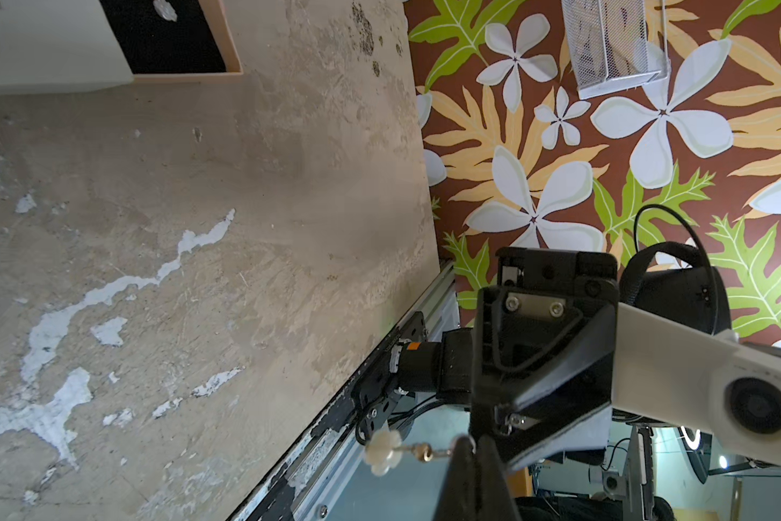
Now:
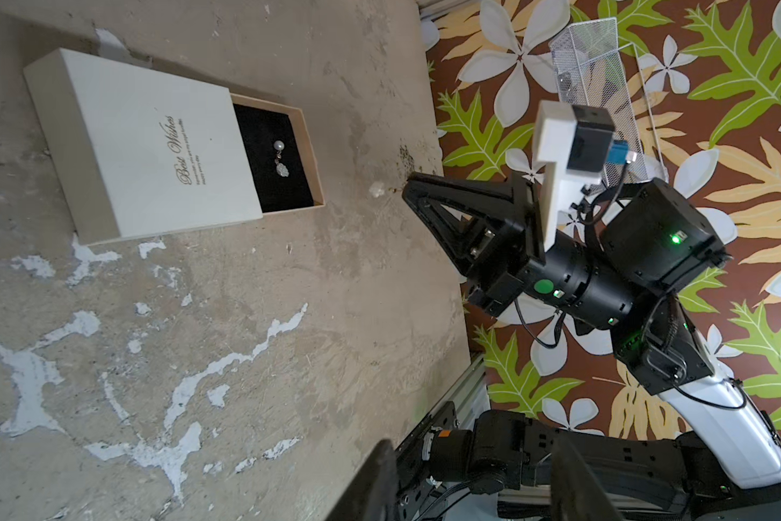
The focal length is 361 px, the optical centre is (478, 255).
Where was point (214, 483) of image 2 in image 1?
[123, 435]
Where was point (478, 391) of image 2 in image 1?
[447, 299]
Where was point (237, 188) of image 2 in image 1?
[70, 21]
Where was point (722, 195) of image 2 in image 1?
[725, 97]
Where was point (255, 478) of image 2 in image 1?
[184, 420]
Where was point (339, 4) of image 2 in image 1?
out of view
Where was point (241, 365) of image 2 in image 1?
[142, 291]
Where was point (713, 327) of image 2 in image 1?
[689, 240]
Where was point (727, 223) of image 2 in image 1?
[724, 130]
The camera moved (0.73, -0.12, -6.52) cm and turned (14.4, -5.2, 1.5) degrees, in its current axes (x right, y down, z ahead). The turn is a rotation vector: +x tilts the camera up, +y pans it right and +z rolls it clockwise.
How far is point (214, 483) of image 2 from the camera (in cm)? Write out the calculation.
Match in image 1: (123, 435)
Lens distortion: small, but non-square pixels can throw off triangulation
Depth ≈ 25.5 cm
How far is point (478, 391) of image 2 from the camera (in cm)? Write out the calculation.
Match in image 1: (447, 299)
Lens distortion: small, but non-square pixels can throw off triangulation
Depth ≈ 76.6 cm
